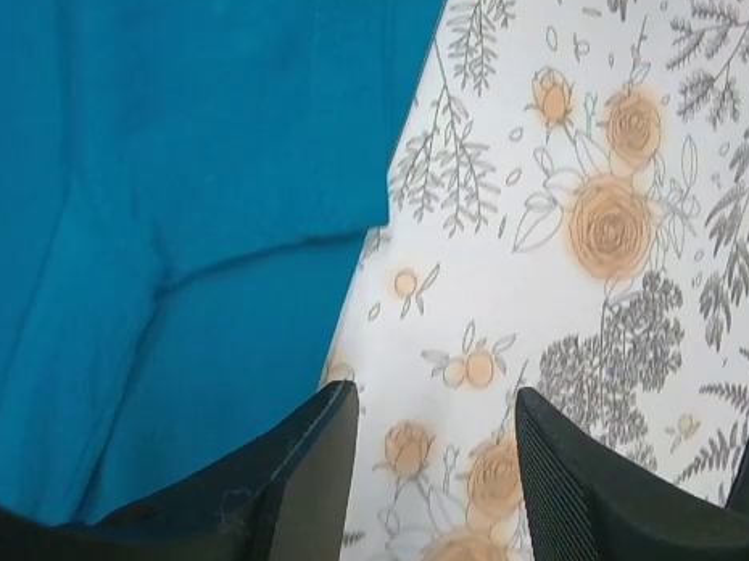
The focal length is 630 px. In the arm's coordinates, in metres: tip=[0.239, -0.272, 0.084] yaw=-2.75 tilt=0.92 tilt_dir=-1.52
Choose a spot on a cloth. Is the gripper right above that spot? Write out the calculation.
Cloth: at (616, 163)
Going straight down, the gripper lands at: (353, 369)
Offset right in the image ≈ 0.106 m
Offset up in the image ≈ 0.078 m
Image right, in the arm's axes = (cos(yaw), sin(yaw)) = (cos(-2.75), sin(-2.75)) = (-0.924, -0.382)
Image up, in the arm's axes = (-sin(yaw), cos(yaw)) = (0.382, -0.924)
Move = offset right · image right + offset up · image up = 0.106 · (-0.924, -0.382) + 0.078 · (0.382, -0.924) = (-0.068, -0.113) m
Goal = tip + move = (0.239, -0.272) + (-0.068, -0.113) = (0.171, -0.385) m
Distance to move = √((-0.068)² + (-0.113)²) = 0.132 m
Lined up (within 0.02 m)? 0.132 ≥ 0.02, so no
